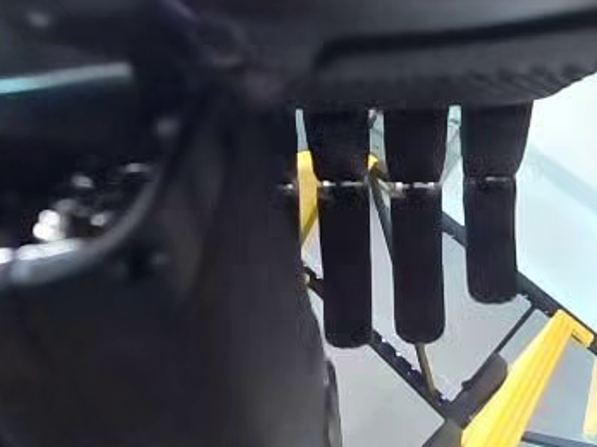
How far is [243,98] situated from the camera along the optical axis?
6.0 cm

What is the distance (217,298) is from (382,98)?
0.110 feet

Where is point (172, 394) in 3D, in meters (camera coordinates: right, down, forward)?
(-0.015, 0.021, 0.066)

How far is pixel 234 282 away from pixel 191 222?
0.035 ft

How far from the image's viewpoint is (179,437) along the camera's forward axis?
0.229ft

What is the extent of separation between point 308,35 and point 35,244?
37 mm

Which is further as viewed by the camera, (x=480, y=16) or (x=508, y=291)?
(x=508, y=291)

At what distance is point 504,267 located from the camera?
144 mm

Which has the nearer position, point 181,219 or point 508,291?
point 181,219

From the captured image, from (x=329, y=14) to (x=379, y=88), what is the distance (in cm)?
1.3

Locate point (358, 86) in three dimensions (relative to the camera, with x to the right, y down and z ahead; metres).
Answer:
(0.008, -0.017, 0.064)

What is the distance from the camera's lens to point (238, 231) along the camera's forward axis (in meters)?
0.07

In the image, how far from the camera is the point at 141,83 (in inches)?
2.25

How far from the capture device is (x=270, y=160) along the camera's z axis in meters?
0.07

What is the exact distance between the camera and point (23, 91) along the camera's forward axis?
0.187 feet

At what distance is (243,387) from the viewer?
0.235ft

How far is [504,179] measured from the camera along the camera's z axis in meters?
0.13

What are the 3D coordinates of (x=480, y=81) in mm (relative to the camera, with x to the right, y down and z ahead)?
(23, -18, 64)

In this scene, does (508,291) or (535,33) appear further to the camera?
(508,291)
